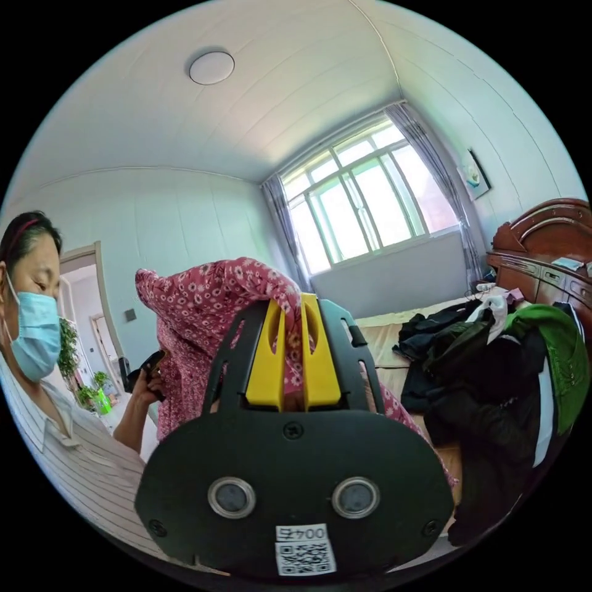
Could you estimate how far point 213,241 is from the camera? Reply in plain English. Depth: 229 centimetres.
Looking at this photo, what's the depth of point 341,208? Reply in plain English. About 259 centimetres from the camera.
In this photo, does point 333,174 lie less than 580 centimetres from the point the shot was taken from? yes
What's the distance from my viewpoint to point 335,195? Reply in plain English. The depth is 257 centimetres.
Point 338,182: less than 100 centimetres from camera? no
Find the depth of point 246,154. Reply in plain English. 215 centimetres, roughly.
